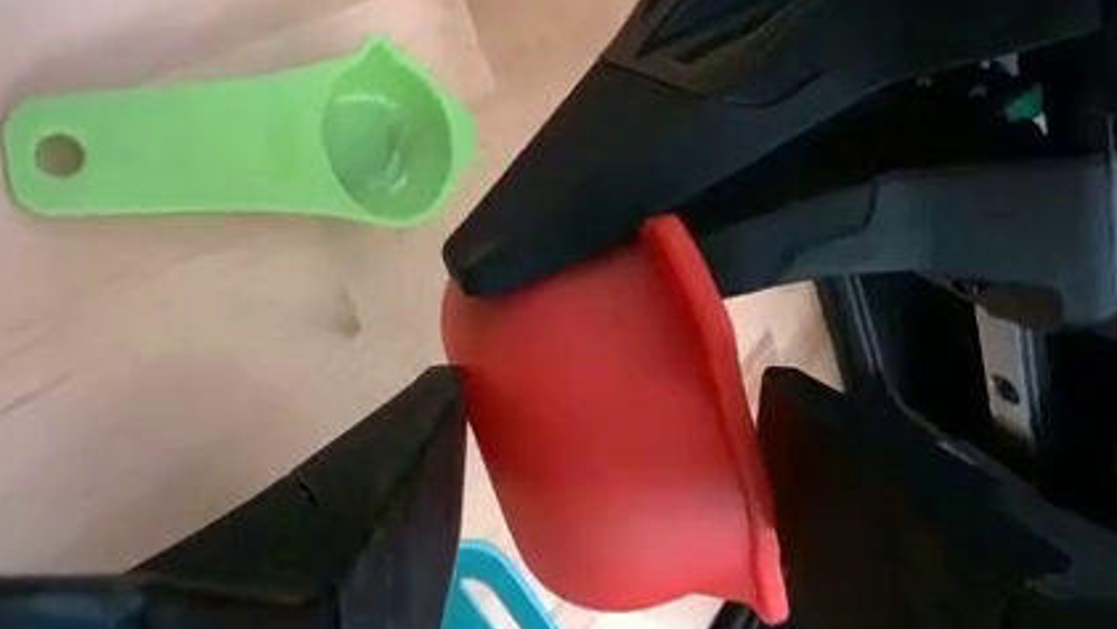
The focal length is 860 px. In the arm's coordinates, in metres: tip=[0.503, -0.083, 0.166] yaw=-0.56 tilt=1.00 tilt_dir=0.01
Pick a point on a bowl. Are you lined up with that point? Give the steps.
Bowl: pixel (600, 439)
Spot straight below the gripper: (609, 400)
Error right in the image ≈ -0.005 m
Error up in the image ≈ -0.004 m
Image right, in the arm's axes = (cos(yaw), sin(yaw)) = (cos(-0.56), sin(-0.56)) = (0.847, -0.531)
Image up, in the arm's axes = (-sin(yaw), cos(yaw)) = (0.531, 0.847)
Move = error right * image right + error up * image up = -0.005 * (0.847, -0.531) + (-0.004) * (0.531, 0.847) = (-0.006, -0.001) m
Target = tip + move = (0.503, -0.083) + (-0.006, -0.001) = (0.497, -0.084) m
Distance to move = sqrt((-0.006)^2 + (-0.001)^2) = 0.006 m
Lined up (within 0.02 m)? 0.006 < 0.02, so yes
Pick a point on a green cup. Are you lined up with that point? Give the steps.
Green cup: pixel (248, 157)
Spot straight below the gripper: (609, 400)
Error right in the image ≈ 0.037 m (measured in the arm's xy plane; from this camera angle, the point appears left of the landing spot)
Error up in the image ≈ 0.060 m
Image right, in the arm's axes = (cos(yaw), sin(yaw)) = (cos(-0.56), sin(-0.56)) = (0.847, -0.531)
Image up, in the arm's axes = (-sin(yaw), cos(yaw)) = (0.531, 0.847)
Move = error right * image right + error up * image up = 0.037 * (0.847, -0.531) + 0.060 * (0.531, 0.847) = (0.063, 0.031) m
Target = tip + move = (0.503, -0.083) + (0.063, 0.031) = (0.566, -0.052) m
Distance to move = sqrt(0.063^2 + 0.031^2) = 0.070 m
Lined up (within 0.02 m)? 0.070 >= 0.02, so no
